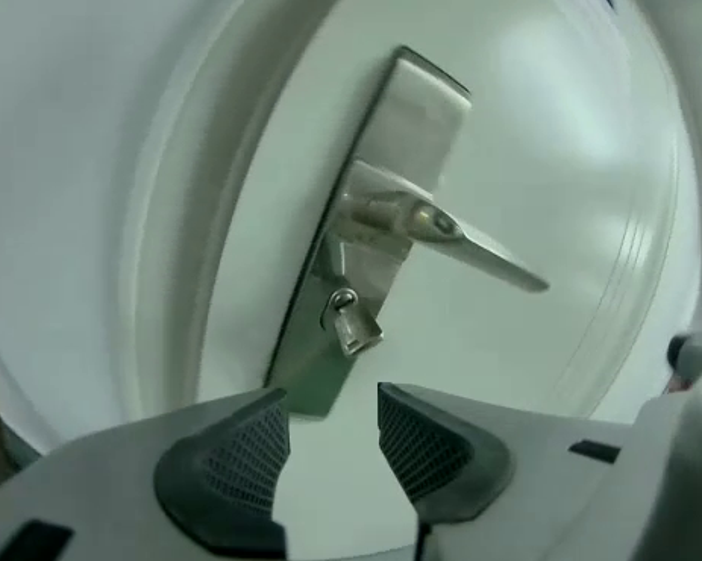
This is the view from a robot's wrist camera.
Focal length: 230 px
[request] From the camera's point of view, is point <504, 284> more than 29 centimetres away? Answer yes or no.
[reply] No
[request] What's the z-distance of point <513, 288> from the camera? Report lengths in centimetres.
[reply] 22.3 centimetres
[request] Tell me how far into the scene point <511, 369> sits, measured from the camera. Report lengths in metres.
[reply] 0.272 metres
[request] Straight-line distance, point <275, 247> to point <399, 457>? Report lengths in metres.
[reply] 0.139 metres
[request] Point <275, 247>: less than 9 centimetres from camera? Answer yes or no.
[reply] No
